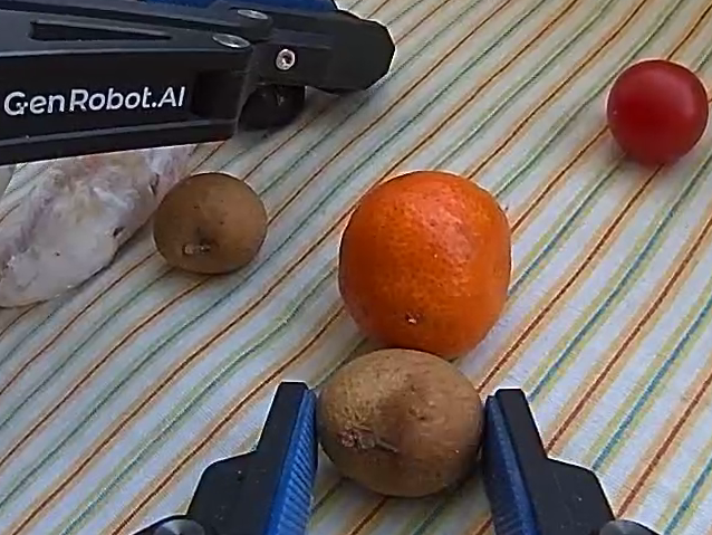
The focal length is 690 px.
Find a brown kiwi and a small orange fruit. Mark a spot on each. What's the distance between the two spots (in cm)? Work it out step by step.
Brown kiwi: at (396, 417), depth ~ 11.0 cm
Small orange fruit: at (427, 240), depth ~ 12.4 cm
Offset in the image plane ~ 2.9 cm
Depth offset = 12.4 - 11.0 = 1.4 cm
Distance = sqrt(offset in the image plane**2 + depth offset**2) = sqrt(2.9**2 + 1.4**2) = 3.2 cm
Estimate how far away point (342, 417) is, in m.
0.113
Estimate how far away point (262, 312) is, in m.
0.157
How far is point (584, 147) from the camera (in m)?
0.167
